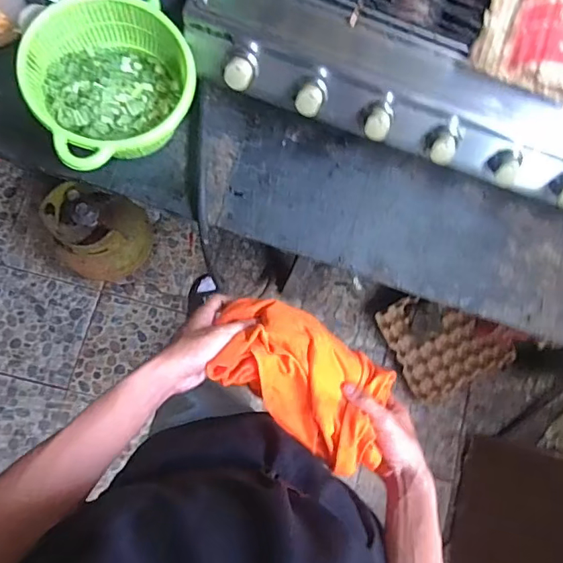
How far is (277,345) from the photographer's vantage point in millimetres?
550

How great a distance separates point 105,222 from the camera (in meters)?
1.243

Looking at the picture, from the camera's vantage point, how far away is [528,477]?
1267 millimetres

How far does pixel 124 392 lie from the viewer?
0.482 m

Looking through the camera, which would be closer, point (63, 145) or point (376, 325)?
point (63, 145)

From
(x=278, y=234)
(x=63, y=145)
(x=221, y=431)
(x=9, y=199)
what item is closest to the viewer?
(x=221, y=431)

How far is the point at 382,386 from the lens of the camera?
0.579 meters

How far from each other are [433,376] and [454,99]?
878 millimetres

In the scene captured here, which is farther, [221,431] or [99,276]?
[99,276]

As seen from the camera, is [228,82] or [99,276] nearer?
[228,82]

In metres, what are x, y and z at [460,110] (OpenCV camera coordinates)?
(0.306, -0.290, 0.797)

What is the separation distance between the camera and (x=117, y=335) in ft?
4.675

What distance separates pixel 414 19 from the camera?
0.766 m

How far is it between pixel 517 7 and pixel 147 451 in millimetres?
845

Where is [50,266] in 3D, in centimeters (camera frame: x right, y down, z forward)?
(-67.8, -4.3, 145.0)

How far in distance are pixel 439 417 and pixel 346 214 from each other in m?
0.875

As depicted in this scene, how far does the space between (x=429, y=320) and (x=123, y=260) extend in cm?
87.3

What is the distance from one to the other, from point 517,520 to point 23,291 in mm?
1559

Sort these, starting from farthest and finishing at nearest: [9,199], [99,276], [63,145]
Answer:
1. [9,199]
2. [99,276]
3. [63,145]

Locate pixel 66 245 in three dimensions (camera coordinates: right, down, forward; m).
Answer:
(-0.538, -0.088, 1.235)

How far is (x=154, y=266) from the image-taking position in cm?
147.4

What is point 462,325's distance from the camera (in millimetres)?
1390

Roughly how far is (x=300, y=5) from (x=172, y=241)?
0.886 m
